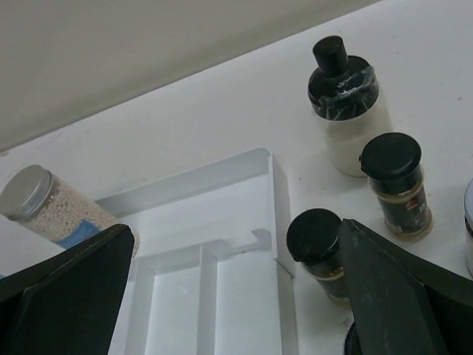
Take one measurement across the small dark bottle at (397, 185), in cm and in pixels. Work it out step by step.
Actual size ≈ 3.5 cm
Endpoints: (373, 189), (423, 181)
Size in pixels = sqrt((423 - 373)^2 + (189 - 181)^2) = 51 px
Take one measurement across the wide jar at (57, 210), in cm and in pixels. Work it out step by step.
Actual size ≈ 5.6 cm
Endpoints: (41, 235), (72, 188)
Size in pixels = sqrt((72 - 41)^2 + (235 - 188)^2) = 56 px
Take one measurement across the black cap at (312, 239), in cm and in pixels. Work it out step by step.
Actual size ≈ 3.9 cm
Endpoints: (311, 265), (315, 209)
Size in pixels = sqrt((315 - 311)^2 + (265 - 209)^2) = 56 px
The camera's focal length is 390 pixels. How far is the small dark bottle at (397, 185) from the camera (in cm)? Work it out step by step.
Depth = focal length * actual size / size in pixels = 390 * 3.5 / 51 = 26.8 cm
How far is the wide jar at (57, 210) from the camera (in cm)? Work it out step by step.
Depth = focal length * actual size / size in pixels = 390 * 5.6 / 56 = 39.0 cm
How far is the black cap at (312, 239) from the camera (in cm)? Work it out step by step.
Depth = focal length * actual size / size in pixels = 390 * 3.9 / 56 = 27.2 cm
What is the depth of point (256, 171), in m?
0.446
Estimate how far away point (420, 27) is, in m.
0.474
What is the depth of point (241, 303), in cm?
36.8
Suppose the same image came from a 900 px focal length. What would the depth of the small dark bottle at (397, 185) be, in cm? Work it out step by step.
Depth = focal length * actual size / size in pixels = 900 * 3.5 / 51 = 61.8 cm
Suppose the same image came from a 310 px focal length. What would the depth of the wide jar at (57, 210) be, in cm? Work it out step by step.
Depth = focal length * actual size / size in pixels = 310 * 5.6 / 56 = 31.0 cm
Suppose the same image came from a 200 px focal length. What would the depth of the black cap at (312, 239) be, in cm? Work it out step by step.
Depth = focal length * actual size / size in pixels = 200 * 3.9 / 56 = 13.9 cm
